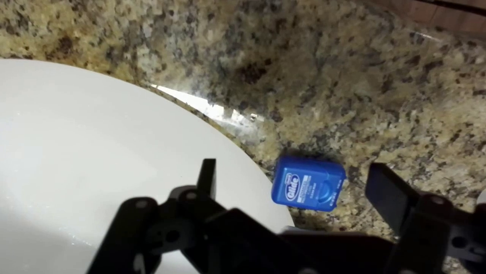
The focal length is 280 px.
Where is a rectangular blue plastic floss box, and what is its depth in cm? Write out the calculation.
Location: (309, 179)
Edges: (274, 178), (341, 189)
Span in pixels = √((341 - 274)² + (189 - 178)²) = 68 px
Actual span ≈ 5.1 cm
Distance from the camera = focal length × actual span / span in pixels = 280 × 5.1 / 68 = 21.0 cm
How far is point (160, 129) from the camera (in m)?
0.221
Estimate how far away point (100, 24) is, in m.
0.189
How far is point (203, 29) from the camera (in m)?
0.186
